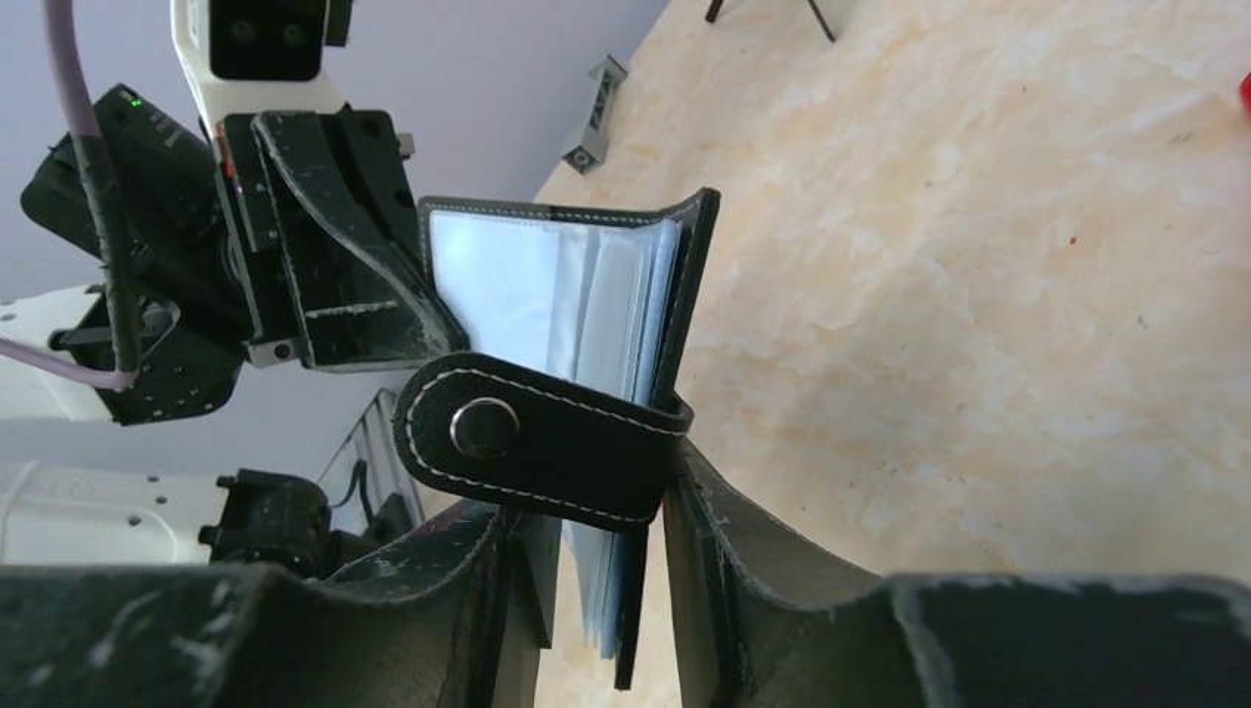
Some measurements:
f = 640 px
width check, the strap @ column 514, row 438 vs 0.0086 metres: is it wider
Yes

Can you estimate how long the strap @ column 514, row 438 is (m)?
0.046 metres

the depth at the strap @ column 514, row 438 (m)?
0.095 metres

